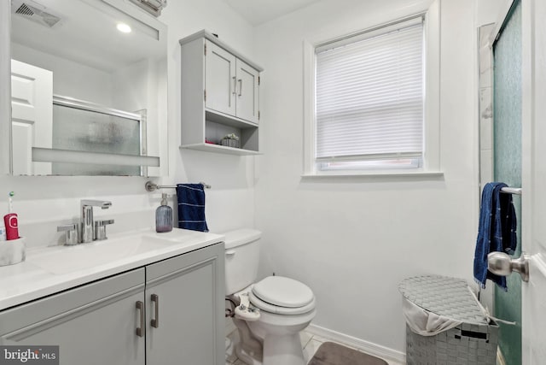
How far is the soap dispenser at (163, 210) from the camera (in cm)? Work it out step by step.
Endpoints: (164, 193), (163, 232)
Physical span ~ 21.4 cm
Span in pixels = sqrt((164 - 163)**2 + (232 - 193)**2) = 39 px
Focal length ~ 260 px
Distance = focal length * physical span / span in pixels = 260 * 21.4 / 39 = 142.7 cm
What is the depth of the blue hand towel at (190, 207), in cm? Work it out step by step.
Endpoints: (190, 183), (193, 230)
Physical span ~ 29.0 cm
Span in pixels = sqrt((193 - 190)**2 + (230 - 183)**2) = 47 px
Distance = focal length * physical span / span in pixels = 260 * 29.0 / 47 = 160.4 cm
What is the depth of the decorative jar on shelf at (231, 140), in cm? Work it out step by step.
Endpoints: (220, 141), (240, 141)
Physical span ~ 13.9 cm
Span in pixels = 240 - 220 = 20 px
Distance = focal length * physical span / span in pixels = 260 * 13.9 / 20 = 180.7 cm
